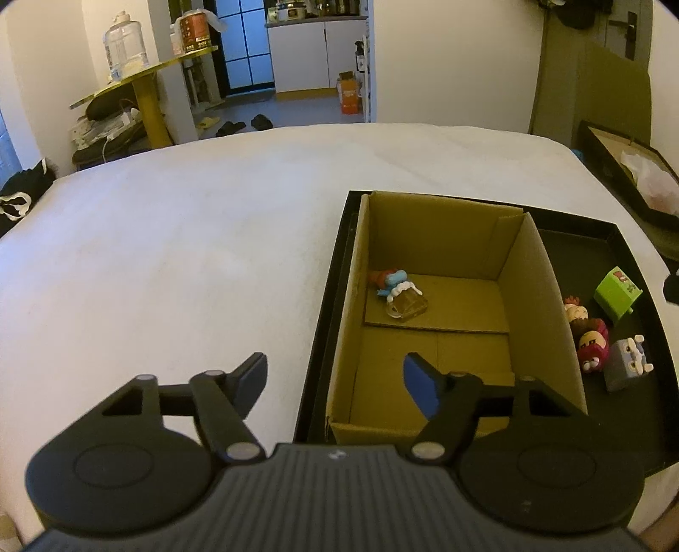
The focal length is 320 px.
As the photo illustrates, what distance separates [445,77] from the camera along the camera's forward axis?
1247 mm

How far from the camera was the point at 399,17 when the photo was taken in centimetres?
104.0

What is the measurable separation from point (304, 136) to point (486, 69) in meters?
1.242

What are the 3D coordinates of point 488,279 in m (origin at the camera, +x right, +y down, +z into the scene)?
(0.157, -0.004, 0.300)

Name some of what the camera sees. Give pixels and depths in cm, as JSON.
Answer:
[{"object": "white bed", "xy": [170, 255], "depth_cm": 37.8}, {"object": "toys", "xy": [594, 336], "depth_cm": 22.3}, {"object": "yellow side table", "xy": [144, 81], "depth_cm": 72.2}]

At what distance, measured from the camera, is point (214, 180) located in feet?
1.686

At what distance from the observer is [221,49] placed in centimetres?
231.5

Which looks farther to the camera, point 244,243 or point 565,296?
point 244,243

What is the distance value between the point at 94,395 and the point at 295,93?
273.0 cm

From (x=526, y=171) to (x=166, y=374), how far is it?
63.4cm

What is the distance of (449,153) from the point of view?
532 mm

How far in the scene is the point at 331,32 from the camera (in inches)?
75.26

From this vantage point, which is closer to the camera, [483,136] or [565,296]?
[565,296]

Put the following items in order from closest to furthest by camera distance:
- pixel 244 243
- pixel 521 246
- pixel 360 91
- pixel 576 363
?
1. pixel 576 363
2. pixel 521 246
3. pixel 244 243
4. pixel 360 91

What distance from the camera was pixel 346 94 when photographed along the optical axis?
186.4cm

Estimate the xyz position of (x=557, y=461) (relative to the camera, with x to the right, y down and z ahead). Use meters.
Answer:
(0.047, 0.038, 0.047)

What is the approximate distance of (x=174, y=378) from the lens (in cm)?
25.8

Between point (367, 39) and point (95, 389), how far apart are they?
179.0 cm
